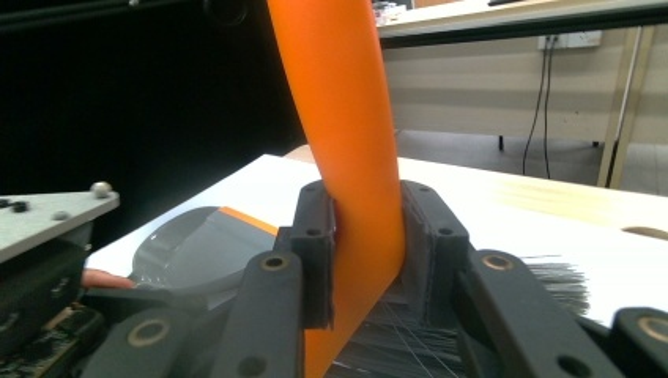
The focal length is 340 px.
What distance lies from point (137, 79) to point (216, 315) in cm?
121.0

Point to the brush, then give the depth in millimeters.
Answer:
(339, 103), 80 millimeters

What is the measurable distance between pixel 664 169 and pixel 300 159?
1377 millimetres

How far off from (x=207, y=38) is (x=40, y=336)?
4.035ft

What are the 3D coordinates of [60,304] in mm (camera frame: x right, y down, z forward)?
(-115, 49, 143)

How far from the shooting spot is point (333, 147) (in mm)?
83

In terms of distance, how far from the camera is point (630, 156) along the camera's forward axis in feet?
4.21

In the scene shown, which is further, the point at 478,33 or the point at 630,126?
the point at 630,126

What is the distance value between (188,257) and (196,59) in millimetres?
958

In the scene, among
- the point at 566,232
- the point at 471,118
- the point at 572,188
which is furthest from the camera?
the point at 471,118

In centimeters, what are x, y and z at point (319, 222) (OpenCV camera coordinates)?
(-0.3, 0.8, 8.0)

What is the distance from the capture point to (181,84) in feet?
3.75

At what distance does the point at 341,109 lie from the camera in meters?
0.08

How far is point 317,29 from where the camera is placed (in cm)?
7.7

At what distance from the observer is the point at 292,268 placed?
68mm

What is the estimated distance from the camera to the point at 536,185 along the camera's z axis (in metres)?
0.42

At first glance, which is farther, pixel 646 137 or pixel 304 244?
pixel 646 137

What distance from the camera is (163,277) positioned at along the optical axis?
0.37m
